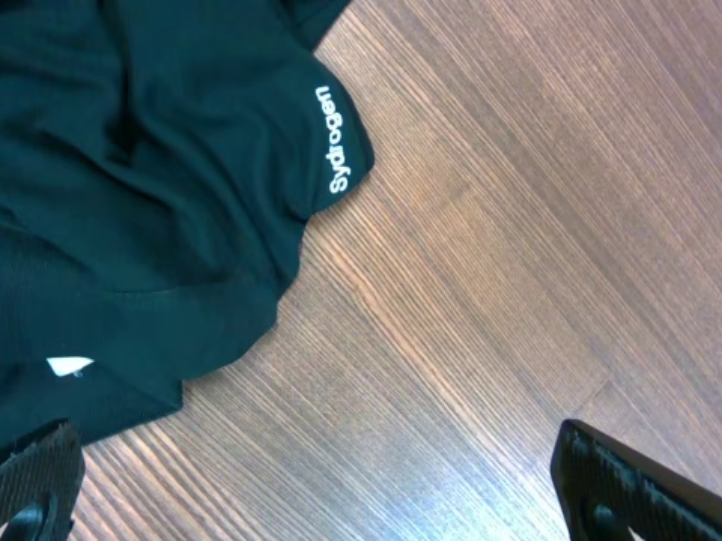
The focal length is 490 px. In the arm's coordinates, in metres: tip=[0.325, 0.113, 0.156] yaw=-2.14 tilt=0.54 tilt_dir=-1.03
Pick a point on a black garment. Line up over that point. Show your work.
Black garment: at (101, 148)
Going straight down, the gripper lands at: (244, 352)
Offset right in the image ≈ -0.060 m
Offset up in the image ≈ 0.085 m
Image right, in the arm's axes = (cos(yaw), sin(yaw)) = (cos(-2.14), sin(-2.14)) = (-0.539, -0.842)
Image up, in the arm's axes = (-sin(yaw), cos(yaw)) = (0.842, -0.539)
Move = offset right × image right + offset up × image up = -0.060 × (-0.539, -0.842) + 0.085 × (0.842, -0.539) = (0.104, 0.005) m
Goal = tip + move = (0.325, 0.113) + (0.104, 0.005) = (0.429, 0.118) m
Distance to move = √(0.104² + 0.005²) = 0.104 m
Lined up already (within 0.02 m)? 0.104 ≥ 0.02, so no
